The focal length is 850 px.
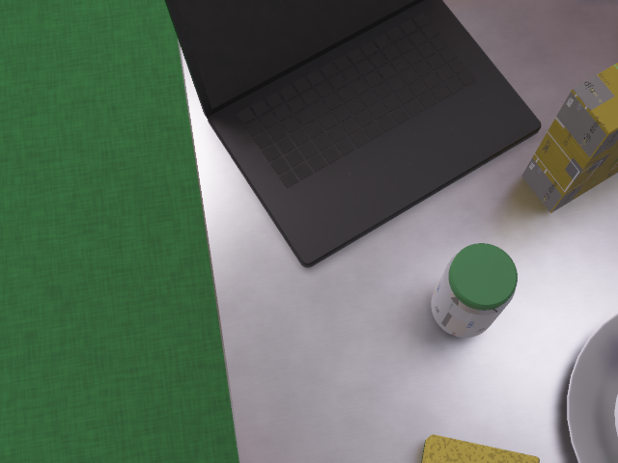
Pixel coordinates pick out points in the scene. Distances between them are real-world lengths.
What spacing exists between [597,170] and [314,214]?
30.5 cm

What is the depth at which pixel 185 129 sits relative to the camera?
1863mm

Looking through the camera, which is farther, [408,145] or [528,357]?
[408,145]

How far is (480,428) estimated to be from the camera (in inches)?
34.51

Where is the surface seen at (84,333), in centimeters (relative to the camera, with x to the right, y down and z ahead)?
(-44.9, 20.4, 170.3)

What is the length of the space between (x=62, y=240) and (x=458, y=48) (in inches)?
41.28

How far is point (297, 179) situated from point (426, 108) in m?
0.17

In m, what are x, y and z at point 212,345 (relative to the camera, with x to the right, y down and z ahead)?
(-0.191, 0.228, 1.696)

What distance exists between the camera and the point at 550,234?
37.46 inches

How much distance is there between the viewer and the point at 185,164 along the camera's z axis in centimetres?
183.4

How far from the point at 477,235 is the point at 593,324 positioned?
155 millimetres

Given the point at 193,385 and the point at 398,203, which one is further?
the point at 193,385

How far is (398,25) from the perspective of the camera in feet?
3.39

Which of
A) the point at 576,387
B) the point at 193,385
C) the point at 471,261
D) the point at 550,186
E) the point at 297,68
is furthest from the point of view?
the point at 193,385

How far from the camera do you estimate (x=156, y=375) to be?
5.493 ft

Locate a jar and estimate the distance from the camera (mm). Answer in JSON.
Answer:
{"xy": [474, 289], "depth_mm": 804}

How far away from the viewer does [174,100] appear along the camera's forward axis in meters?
1.89

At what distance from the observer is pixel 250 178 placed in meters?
0.96
